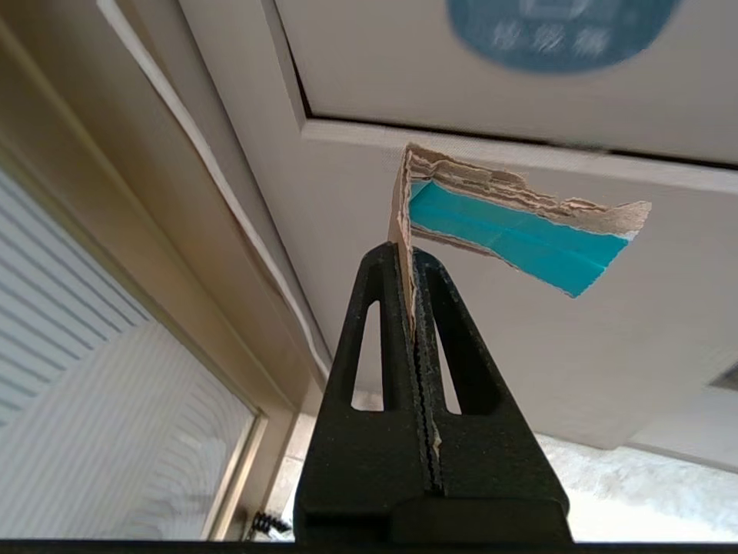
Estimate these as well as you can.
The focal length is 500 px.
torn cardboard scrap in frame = YES.
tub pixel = Tub not found.
